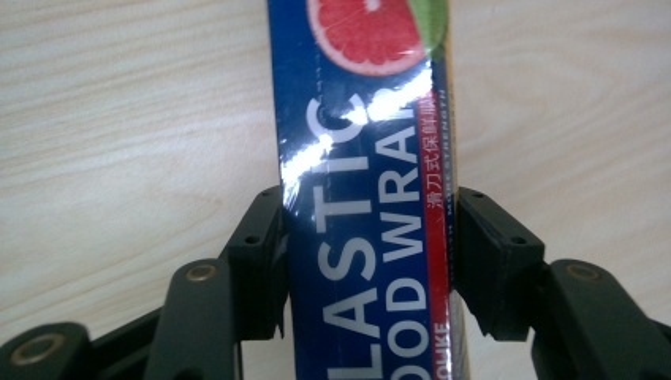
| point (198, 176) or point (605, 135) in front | Point (198, 176). |
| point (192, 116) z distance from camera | 13.1 centimetres. |
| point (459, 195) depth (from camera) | 9.1 centimetres. |
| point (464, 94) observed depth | 14.7 centimetres. |
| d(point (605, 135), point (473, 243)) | 12.6 centimetres. |
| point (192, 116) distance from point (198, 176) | 2.3 centimetres. |
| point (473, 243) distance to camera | 8.1 centimetres. |
